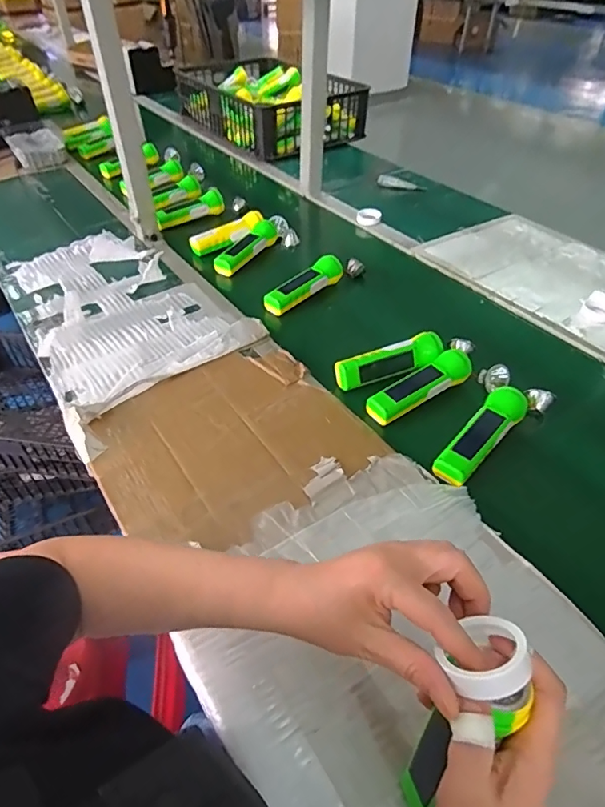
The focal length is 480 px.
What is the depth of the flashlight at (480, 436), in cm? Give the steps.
Edges: (521, 390), (440, 479)
Physical span ≈ 15.8 cm
Span in pixels = √((521 − 440)² + (479 − 390)²) = 120 px
Depth = focal length × physical span / span in pixels = 480 × 15.8 / 120 = 63.2 cm
